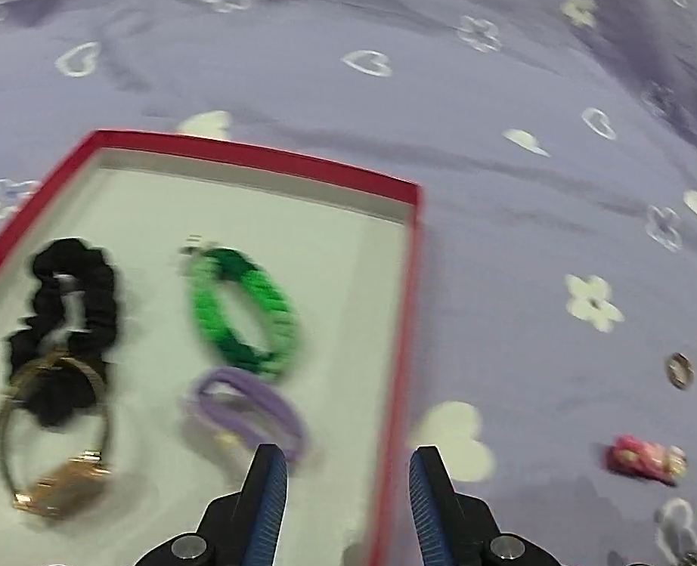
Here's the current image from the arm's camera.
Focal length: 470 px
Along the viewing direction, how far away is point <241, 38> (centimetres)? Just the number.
34.6
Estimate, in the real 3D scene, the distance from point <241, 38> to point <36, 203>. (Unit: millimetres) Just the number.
219
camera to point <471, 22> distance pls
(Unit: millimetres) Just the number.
409
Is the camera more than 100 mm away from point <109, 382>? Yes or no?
yes
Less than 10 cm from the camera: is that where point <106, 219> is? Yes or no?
no
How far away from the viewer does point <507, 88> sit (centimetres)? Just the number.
38.9
